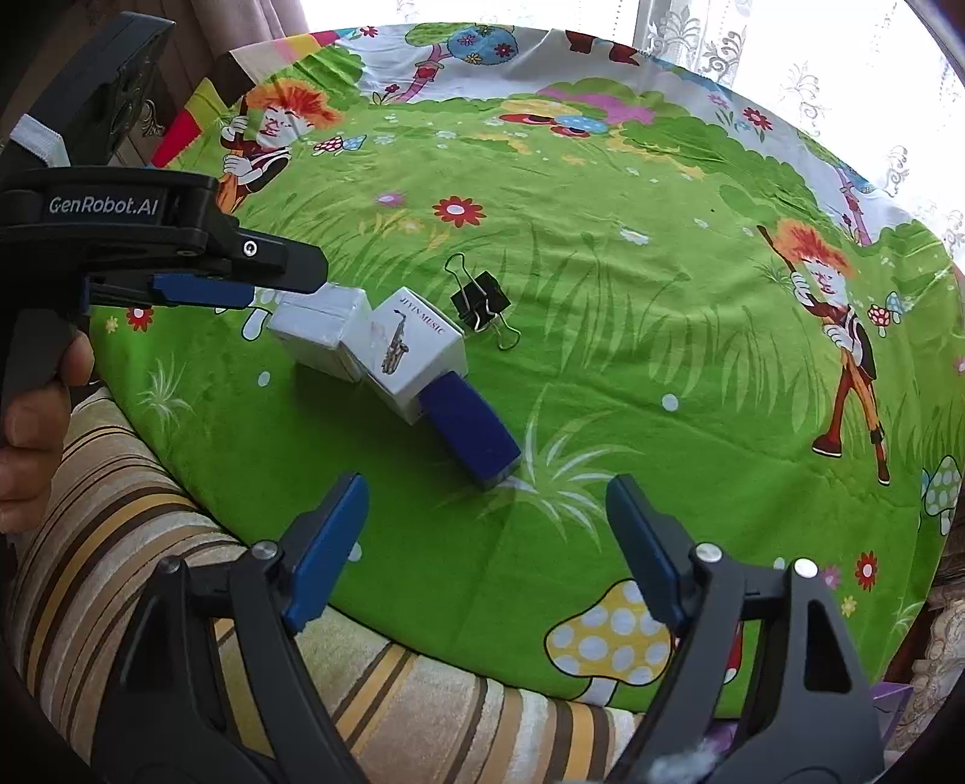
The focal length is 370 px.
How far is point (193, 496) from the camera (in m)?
0.163
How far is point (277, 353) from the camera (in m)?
0.199
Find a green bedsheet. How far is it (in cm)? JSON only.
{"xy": [621, 183], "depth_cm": 26.6}
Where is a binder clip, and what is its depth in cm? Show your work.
Position in the image: (480, 303)
Endpoints: (458, 315), (502, 289)
Apparent size = sqrt((502 - 458)^2 + (315 - 289)^2) = 51 px
Real size: about 2.6 cm
Depth = focal length * real size / apparent size = 370 * 2.6 / 51 = 18.9 cm
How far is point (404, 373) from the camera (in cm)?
14.8
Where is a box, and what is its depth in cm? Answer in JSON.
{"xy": [319, 325], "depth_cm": 16.0}
